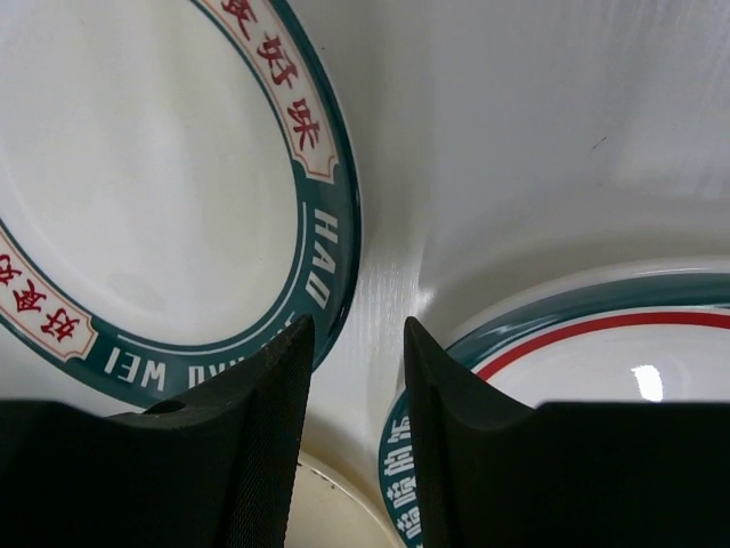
Input: Distance of the beige plate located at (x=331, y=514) from the gripper fingertips? Tell me briefly.
Output: 5.3in away.
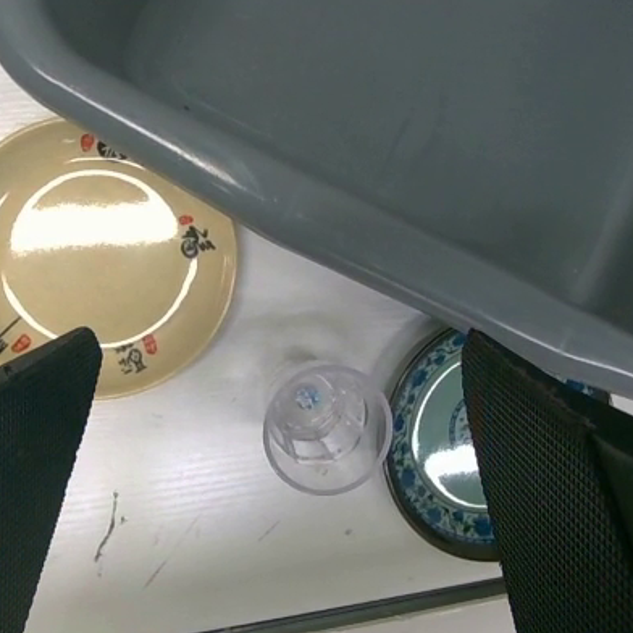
Input: Distance of the beige plate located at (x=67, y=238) from the gripper fingertips? Tell me briefly.
Output: 9.0in away.
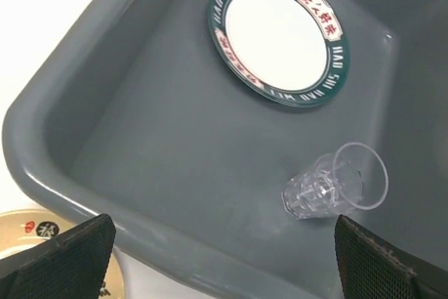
Input: Distance of the beige plate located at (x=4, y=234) from the gripper fingertips? Tell me briefly.
Output: 9.6in away.
